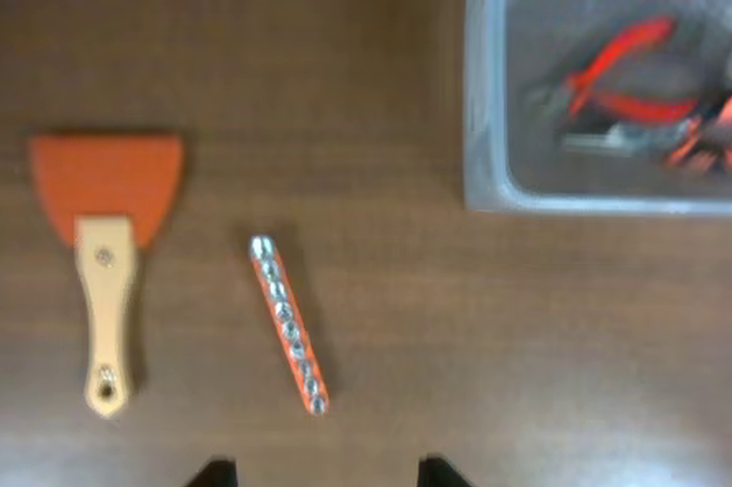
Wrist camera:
- If the goal is to get the pale wooden handle at 105,248 farther from the photo's vertical midline, should I tap its left or right side?
- right
- If I rotate the picture 270 degrees clockwise, is the gripper above or below the pale wooden handle at 105,248?
- above
- A card covers exactly one half of the image, left or right. Which half must it be if the part of the container at 517,59 is hidden?
- right
- Cropping away the half of the image without the orange scraper at 105,177, which half would be kept, left or right?
- left
